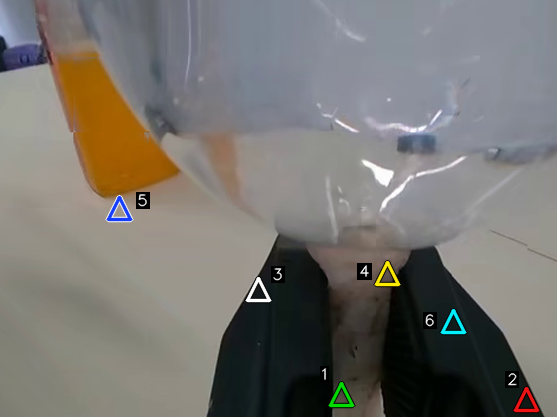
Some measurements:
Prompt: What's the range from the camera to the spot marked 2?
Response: Approx. 5.9cm

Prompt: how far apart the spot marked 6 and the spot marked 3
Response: Approx. 2.7cm

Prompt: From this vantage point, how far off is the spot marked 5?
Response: Approx. 27.8cm

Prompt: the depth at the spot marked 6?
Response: Approx. 6.3cm

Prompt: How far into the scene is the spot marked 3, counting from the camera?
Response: Approx. 6.8cm

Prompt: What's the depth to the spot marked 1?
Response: Approx. 7.6cm

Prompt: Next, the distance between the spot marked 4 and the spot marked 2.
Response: Approx. 2.3cm

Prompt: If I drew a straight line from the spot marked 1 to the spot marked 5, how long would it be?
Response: Approx. 22.9cm

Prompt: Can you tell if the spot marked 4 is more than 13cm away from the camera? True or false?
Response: False

